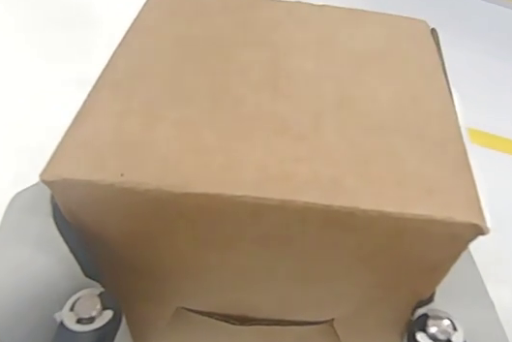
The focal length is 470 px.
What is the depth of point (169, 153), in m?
0.086
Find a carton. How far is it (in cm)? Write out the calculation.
Location: (264, 160)
Edges: (46, 164), (486, 222)
Span in pixels = √((486 − 46)² + (222 − 164)²) = 444 px
Real span ≈ 8.1 cm
Distance = focal length × real span ÷ span in pixels = 470 × 8.1 ÷ 444 = 8.6 cm
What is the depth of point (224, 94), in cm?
9.9
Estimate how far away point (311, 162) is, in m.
0.087
